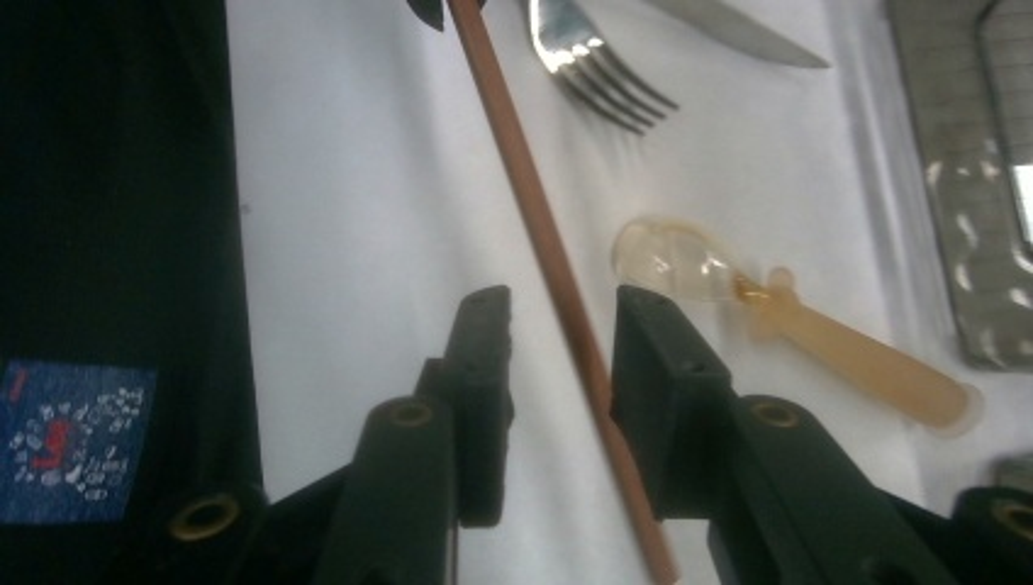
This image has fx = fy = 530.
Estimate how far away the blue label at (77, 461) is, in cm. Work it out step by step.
Actual span ≈ 5.0 cm
Edge pixels: (77, 366), (77, 522)
Span in the image = 522 − 366 = 156 px
Depth = focal length × actual span / span in the image = 530 × 5.0 / 156 = 17.0 cm
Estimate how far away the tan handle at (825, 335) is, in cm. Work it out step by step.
Actual span ≈ 8.7 cm
Edge pixels: (739, 279), (959, 423)
Span in the image = √((959 − 739)² + (423 − 279)²) = 263 px
Depth = focal length × actual span / span in the image = 530 × 8.7 / 263 = 17.5 cm
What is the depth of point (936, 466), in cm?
18.5
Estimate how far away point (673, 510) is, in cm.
8.0
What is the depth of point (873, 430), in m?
0.18
